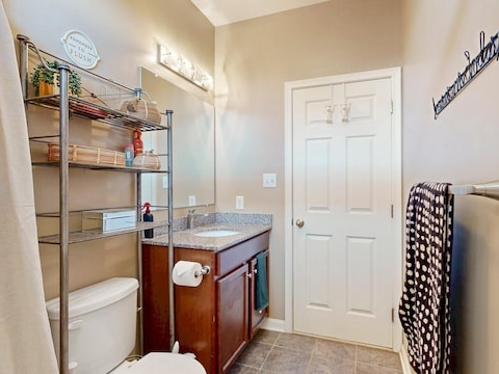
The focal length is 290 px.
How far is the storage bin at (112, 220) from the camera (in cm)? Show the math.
Edge pixels: (81, 222), (136, 219)
Actual size ≈ 25.8 cm
Size in the image = sqrt((136 - 81)^2 + (222 - 219)^2) = 55 px
Distance = focal length * actual size / size in the image = 290 * 25.8 / 55 = 136.0 cm
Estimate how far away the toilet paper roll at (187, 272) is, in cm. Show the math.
Edge pixels: (172, 274), (202, 274)
Actual size ≈ 16.6 cm
Size in the image = 202 - 172 = 30 px
Distance = focal length * actual size / size in the image = 290 * 16.6 / 30 = 160.5 cm
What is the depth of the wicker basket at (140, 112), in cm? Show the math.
Edge pixels: (122, 103), (161, 116)
Actual size ≈ 21.6 cm
Size in the image = sqrt((161 - 122)^2 + (116 - 103)^2) = 41 px
Distance = focal length * actual size / size in the image = 290 * 21.6 / 41 = 152.8 cm
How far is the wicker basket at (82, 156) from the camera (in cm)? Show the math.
Edge pixels: (47, 152), (125, 157)
Actual size ≈ 34.0 cm
Size in the image = sqrt((125 - 47)^2 + (157 - 152)^2) = 78 px
Distance = focal length * actual size / size in the image = 290 * 34.0 / 78 = 126.4 cm
